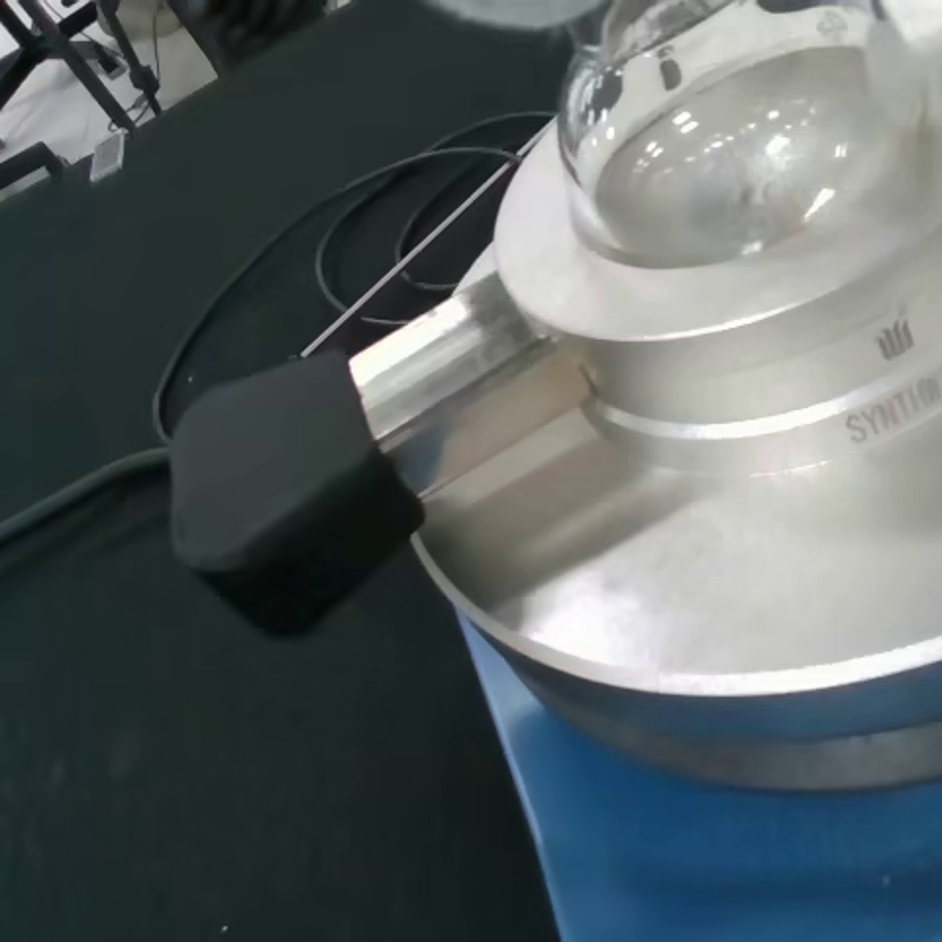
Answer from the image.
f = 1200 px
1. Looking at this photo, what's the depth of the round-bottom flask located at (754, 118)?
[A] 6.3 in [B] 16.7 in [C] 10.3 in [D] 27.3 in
A
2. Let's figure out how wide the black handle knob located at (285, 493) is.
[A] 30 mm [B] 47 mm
A
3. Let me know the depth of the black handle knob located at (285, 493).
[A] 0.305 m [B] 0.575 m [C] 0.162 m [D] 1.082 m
C
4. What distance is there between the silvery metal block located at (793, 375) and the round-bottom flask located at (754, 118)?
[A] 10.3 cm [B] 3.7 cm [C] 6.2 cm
B
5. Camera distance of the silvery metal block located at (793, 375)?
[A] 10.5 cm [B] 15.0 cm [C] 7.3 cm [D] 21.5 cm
B
